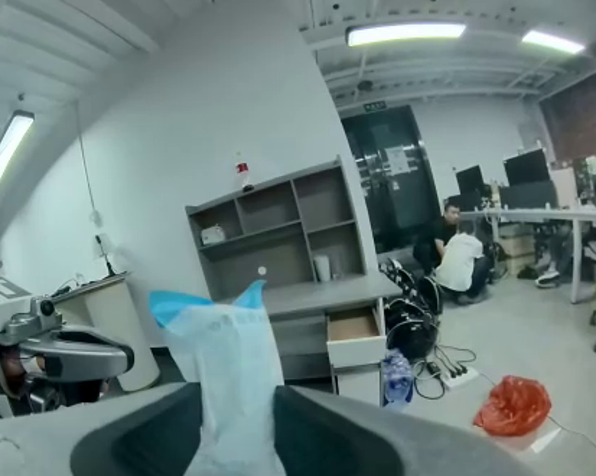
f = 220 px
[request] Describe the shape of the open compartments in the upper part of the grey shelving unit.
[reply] Rectangular boxes
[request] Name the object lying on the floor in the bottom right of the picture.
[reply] It is a crumpled red plastic bag.
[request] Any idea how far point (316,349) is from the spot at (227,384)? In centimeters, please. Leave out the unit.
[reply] 125.0
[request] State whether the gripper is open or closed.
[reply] Partly closed, gripping something
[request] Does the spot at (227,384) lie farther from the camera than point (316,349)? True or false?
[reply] False.
